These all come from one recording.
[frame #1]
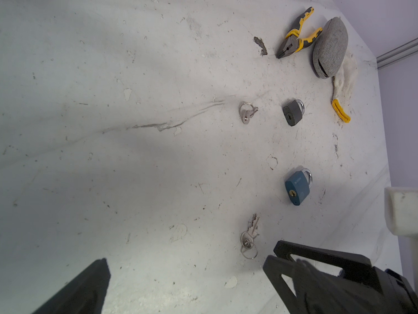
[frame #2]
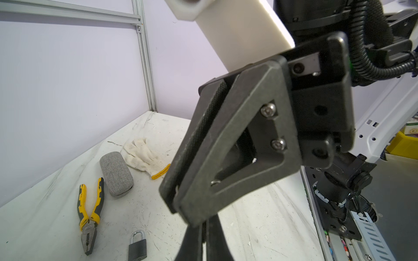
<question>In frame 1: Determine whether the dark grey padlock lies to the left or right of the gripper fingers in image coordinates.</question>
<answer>right</answer>
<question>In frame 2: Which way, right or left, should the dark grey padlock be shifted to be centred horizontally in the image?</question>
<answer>right</answer>
